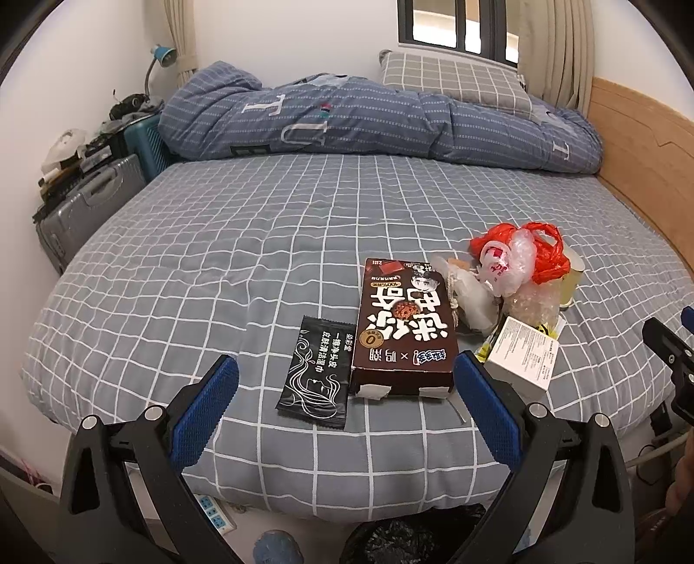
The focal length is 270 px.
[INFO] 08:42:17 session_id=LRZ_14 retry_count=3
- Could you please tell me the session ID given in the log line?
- LRZ_14
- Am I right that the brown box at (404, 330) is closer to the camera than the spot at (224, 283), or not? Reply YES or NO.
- YES
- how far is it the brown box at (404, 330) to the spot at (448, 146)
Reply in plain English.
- Roughly 29.2 inches.
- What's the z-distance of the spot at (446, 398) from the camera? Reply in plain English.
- Close to 8.6 inches.
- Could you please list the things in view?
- Bed, pillow, quilt, brown box, black packet, white box, plastic bags, suitcase, lamp, curtains, window, power strip, gripper
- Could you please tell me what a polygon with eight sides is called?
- A polygon with eight sides is called an octagon.
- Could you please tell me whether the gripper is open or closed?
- Open
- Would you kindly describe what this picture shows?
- A gripper with blue pads reaches toward a bed with a checked grey sheet, on which lie a brown box, a black packet, a white box and some plastic bags.
